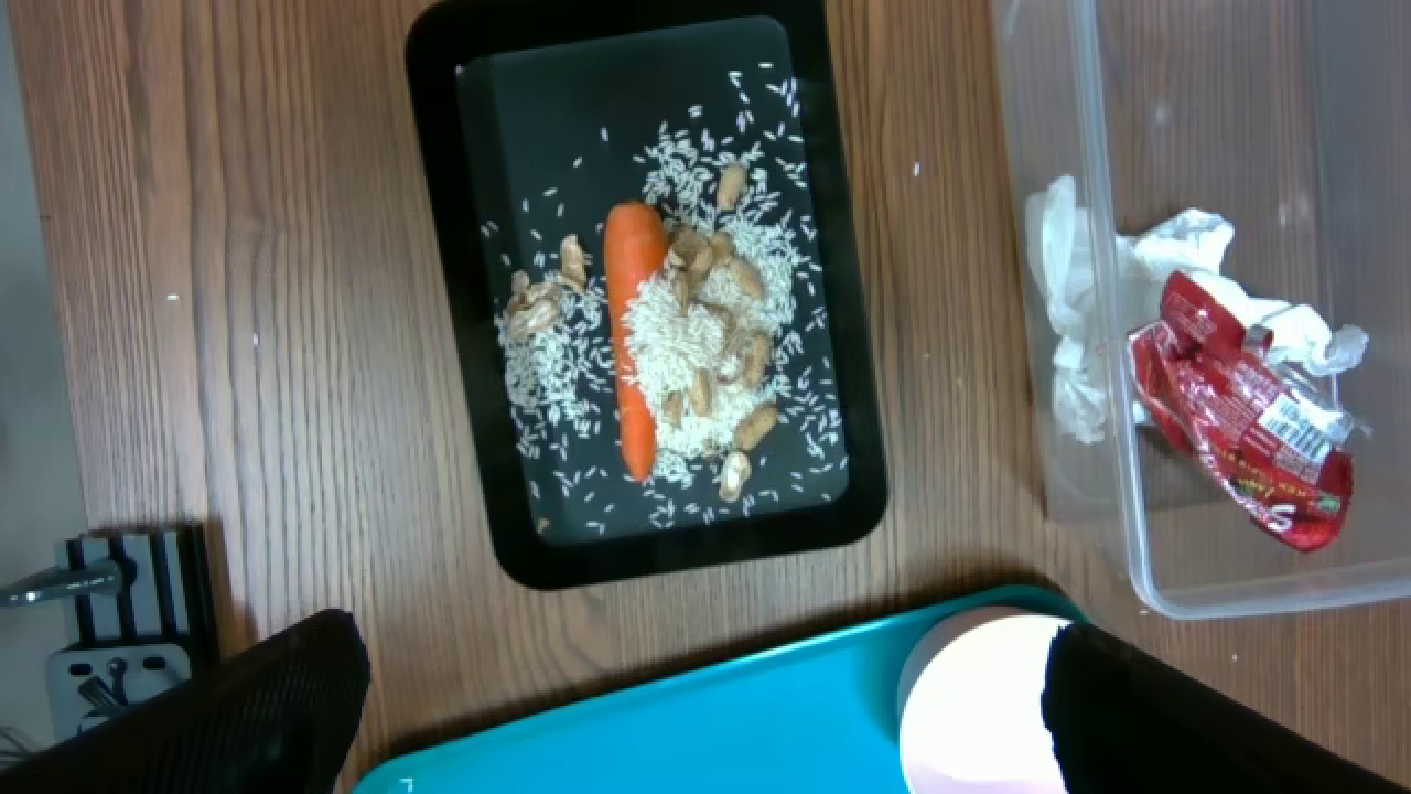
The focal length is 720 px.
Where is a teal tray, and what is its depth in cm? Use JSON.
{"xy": [777, 720], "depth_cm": 38.0}
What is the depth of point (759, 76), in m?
0.35
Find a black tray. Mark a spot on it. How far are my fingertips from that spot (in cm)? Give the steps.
Where the fingertips would meet: pixel (700, 652), depth ~ 9.5 cm
Black tray: pixel (516, 109), depth ~ 35.0 cm
Forward = object depth - fingertip depth = 35.0 - 9.5 = 25.5 cm
Right of the fingertips ~ -9.3 cm
Down from the fingertips ~ -17.6 cm
Distance = sqrt(forward**2 + right**2 + down**2) = sqrt(25.5**2 + (-9.3)**2 + (-17.6)**2) = 32.3 cm
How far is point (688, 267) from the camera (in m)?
0.34
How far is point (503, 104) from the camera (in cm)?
35.0
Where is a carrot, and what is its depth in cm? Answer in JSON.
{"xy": [633, 241], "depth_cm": 33.0}
